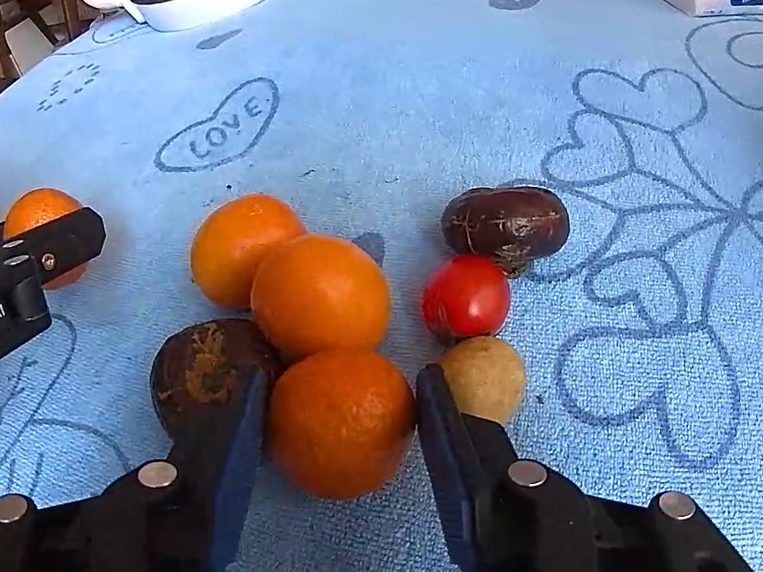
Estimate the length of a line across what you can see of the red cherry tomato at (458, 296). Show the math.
Physical size ≈ 2.6 cm
Edge pixels: (421, 302), (508, 290)
Size in the image = sqrt((508 - 421)^2 + (302 - 290)^2) = 88 px
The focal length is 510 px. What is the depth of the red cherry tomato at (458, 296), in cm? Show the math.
Depth = focal length * physical size / size in the image = 510 * 2.6 / 88 = 15.1 cm
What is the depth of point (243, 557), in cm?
11.7
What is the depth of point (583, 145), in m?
0.20
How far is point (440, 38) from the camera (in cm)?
28.5
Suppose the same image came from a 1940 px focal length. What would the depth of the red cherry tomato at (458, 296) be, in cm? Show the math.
Depth = focal length * physical size / size in the image = 1940 * 2.6 / 88 = 57.3 cm
